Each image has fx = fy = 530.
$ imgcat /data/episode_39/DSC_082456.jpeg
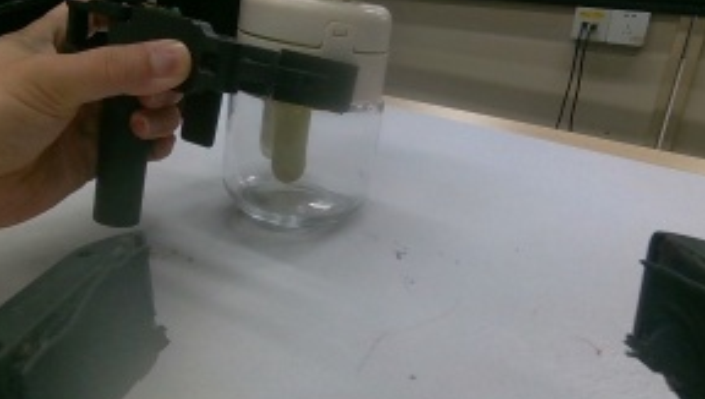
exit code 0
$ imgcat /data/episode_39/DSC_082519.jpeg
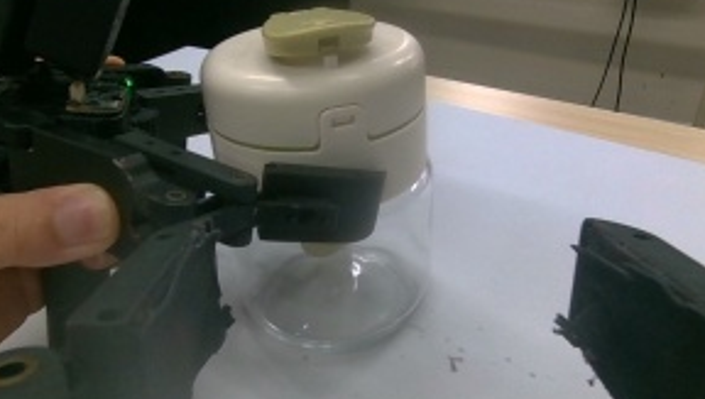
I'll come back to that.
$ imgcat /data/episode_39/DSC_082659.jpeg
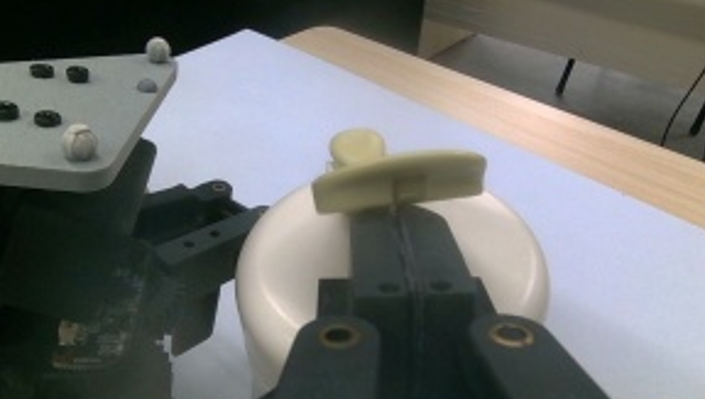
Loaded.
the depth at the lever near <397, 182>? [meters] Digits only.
0.10
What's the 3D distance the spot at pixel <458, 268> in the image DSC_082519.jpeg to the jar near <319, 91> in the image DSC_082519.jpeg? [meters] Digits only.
0.13
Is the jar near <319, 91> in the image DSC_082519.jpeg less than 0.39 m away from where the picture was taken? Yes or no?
Yes.
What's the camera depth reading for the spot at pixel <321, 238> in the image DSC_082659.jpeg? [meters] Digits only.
0.13
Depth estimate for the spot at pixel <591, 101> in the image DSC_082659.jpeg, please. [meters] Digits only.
1.68
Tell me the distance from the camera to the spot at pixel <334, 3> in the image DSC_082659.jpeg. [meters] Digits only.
1.12
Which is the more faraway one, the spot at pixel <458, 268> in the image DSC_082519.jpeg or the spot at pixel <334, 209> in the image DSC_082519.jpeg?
spot at pixel <458, 268> in the image DSC_082519.jpeg
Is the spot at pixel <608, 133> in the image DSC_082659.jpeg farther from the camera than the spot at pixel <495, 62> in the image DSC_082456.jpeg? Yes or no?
No.
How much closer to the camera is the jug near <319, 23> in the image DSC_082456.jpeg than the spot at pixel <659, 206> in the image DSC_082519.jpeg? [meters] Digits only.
0.04
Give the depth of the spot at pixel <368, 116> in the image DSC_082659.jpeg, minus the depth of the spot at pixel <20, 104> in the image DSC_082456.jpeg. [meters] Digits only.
0.20
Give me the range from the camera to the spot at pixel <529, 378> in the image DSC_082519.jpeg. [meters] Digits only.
0.20
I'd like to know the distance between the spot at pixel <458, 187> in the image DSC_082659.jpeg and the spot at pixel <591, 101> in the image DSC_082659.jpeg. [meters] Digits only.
1.76
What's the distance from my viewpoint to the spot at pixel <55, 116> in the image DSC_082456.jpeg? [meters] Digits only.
0.21
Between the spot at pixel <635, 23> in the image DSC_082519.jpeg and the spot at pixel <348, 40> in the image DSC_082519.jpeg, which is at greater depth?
spot at pixel <635, 23> in the image DSC_082519.jpeg
